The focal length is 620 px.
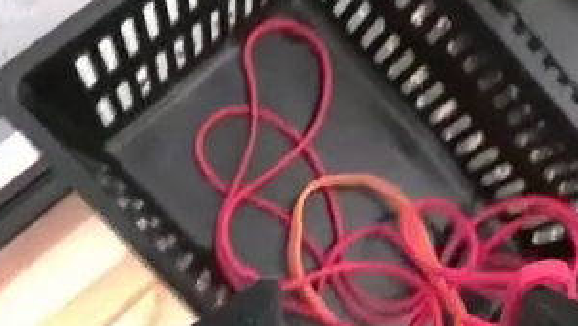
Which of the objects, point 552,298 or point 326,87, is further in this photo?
point 326,87

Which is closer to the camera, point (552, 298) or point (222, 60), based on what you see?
point (552, 298)

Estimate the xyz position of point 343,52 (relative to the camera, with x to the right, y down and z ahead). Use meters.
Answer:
(0.019, -0.037, 0.211)

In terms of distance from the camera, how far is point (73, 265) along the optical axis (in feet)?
1.081

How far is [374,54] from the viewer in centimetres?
20.7

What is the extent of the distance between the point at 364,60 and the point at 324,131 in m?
0.028

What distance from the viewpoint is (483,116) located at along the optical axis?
191 mm

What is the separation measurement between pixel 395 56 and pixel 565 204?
7.1 cm

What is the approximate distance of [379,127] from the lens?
210 mm

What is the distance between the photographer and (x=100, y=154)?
0.601 feet

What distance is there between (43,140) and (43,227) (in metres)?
0.211

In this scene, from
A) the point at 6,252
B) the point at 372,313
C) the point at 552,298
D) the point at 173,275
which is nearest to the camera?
the point at 552,298

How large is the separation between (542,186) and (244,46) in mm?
105

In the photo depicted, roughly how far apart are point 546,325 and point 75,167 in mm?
100

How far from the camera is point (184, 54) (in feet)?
0.625

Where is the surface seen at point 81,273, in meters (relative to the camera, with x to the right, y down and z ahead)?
(-0.107, 0.058, 0.329)

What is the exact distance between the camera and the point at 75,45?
5.71 inches

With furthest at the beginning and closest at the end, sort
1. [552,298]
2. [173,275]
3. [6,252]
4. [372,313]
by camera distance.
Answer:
1. [6,252]
2. [372,313]
3. [173,275]
4. [552,298]

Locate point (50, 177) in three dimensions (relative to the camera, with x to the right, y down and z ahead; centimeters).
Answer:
(-11.9, 0.8, 32.4)

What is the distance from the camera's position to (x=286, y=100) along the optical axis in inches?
8.09

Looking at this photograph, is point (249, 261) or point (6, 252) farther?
point (6, 252)

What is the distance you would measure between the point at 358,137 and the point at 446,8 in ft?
0.173

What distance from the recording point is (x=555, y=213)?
18.6 centimetres
